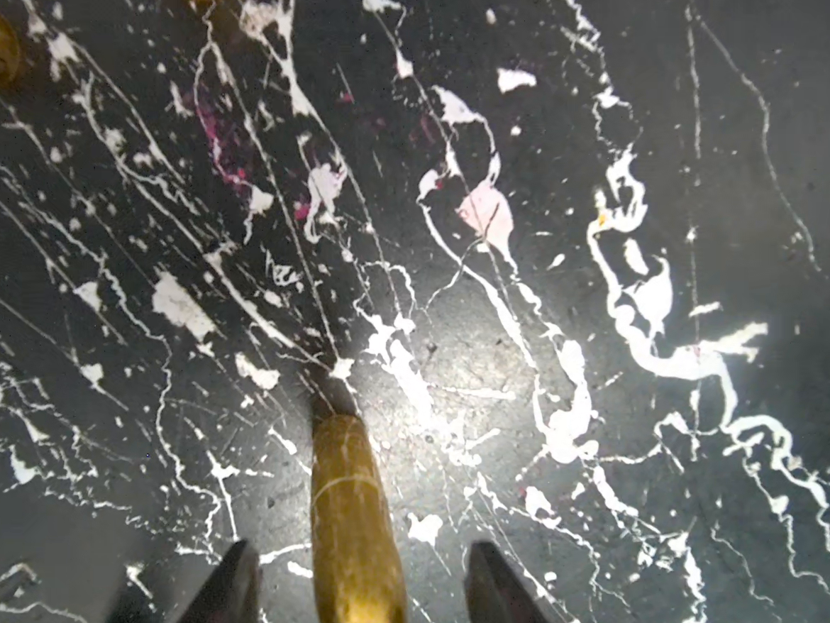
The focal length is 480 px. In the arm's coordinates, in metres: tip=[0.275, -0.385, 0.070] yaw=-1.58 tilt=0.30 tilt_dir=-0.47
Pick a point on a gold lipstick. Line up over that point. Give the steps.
Gold lipstick: pixel (346, 472)
Going straight down, the gripper lands at: (370, 569)
Gap right in the image ≈ -0.002 m
Gap up in the image ≈ 0.004 m
Image right, in the arm's axes = (cos(yaw), sin(yaw)) = (cos(-1.58), sin(-1.58)) = (-0.009, -1.000)
Image up, in the arm's axes = (-sin(yaw), cos(yaw)) = (1.000, -0.009)
Move = gap right × image right + gap up × image up = -0.002 × (-0.009, -1.000) + 0.004 × (1.000, -0.009) = (0.004, 0.002) m
New position = tip + move = (0.275, -0.385) + (0.004, 0.002) = (0.279, -0.383) m
Length of the move = √(0.004² + 0.002²) = 0.004 m
Lined up before the move (within 0.02 m)? 0.004 < 0.02, so yes
